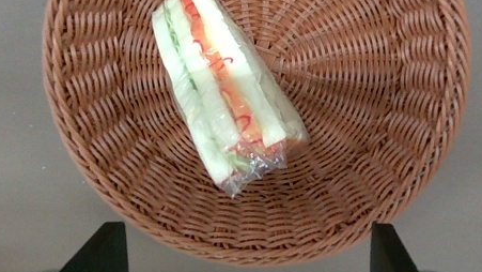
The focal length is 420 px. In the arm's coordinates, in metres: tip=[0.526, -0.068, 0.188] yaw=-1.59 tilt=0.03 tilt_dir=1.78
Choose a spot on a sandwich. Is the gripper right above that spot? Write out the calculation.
Sandwich: at (224, 92)
Where the gripper would land: (262, 177)
Gap right in the image ≈ -0.023 m
Gap up in the image ≈ 0.042 m
Image right, in the arm's axes = (cos(yaw), sin(yaw)) = (cos(-1.59), sin(-1.59)) = (-0.019, -1.000)
Image up, in the arm's axes = (-sin(yaw), cos(yaw)) = (1.000, -0.019)
Move = gap right × image right + gap up × image up = -0.023 × (-0.019, -1.000) + 0.042 × (1.000, -0.019) = (0.042, 0.022) m
New position = tip + move = (0.526, -0.068) + (0.042, 0.022) = (0.568, -0.046) m
Distance to move = √(0.042² + 0.022²) = 0.047 m
Lined up (within 0.02 m)? 0.047 ≥ 0.02, so no
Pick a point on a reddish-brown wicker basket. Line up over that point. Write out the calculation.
Reddish-brown wicker basket: at (388, 47)
Where the gripper would land: (262, 177)
Gap right in the image ≈ 0.089 m
Gap up in the image ≈ 0.061 m
Image right, in the arm's axes = (cos(yaw), sin(yaw)) = (cos(-1.59), sin(-1.59)) = (-0.019, -1.000)
Image up, in the arm's axes = (-sin(yaw), cos(yaw)) = (1.000, -0.019)
Move = gap right × image right + gap up × image up = 0.089 × (-0.019, -1.000) + 0.061 × (1.000, -0.019) = (0.059, -0.090) m
New position = tip + move = (0.526, -0.068) + (0.059, -0.090) = (0.585, -0.158) m
Distance to move = √(0.059² + (-0.090)²) = 0.108 m
Lined up already (within 0.02 m)? 0.108 ≥ 0.02, so no
